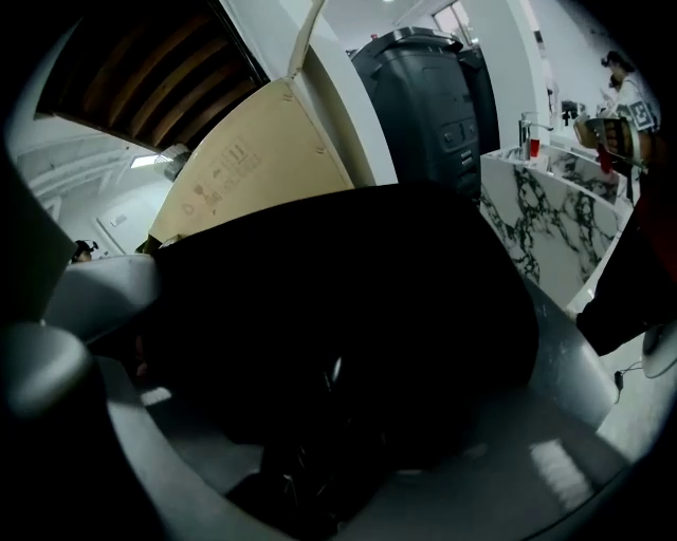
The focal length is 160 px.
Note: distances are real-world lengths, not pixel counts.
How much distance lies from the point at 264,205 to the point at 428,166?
712 millimetres

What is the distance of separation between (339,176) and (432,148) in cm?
55.7

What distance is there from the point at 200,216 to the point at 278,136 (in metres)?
0.260

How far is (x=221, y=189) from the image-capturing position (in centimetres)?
28.4

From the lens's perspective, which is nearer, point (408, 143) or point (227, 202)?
point (227, 202)

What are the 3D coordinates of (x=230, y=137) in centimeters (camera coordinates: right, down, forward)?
(-20.6, -25.3, 21.8)

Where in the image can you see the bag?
(349,318)

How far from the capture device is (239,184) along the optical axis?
0.289 meters

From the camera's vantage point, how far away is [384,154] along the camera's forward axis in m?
0.503

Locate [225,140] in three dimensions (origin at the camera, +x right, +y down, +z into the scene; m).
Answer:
(-0.214, -0.249, 0.218)

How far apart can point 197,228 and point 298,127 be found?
1.120 ft

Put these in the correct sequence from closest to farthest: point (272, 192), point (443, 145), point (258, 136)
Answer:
point (258, 136), point (272, 192), point (443, 145)

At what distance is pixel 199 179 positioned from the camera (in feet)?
0.821

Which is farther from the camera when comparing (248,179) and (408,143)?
(408,143)

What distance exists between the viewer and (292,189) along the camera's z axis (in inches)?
13.16

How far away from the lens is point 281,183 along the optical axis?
0.317m

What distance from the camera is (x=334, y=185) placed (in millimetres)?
353

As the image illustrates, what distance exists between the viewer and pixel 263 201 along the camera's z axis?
13.14 inches
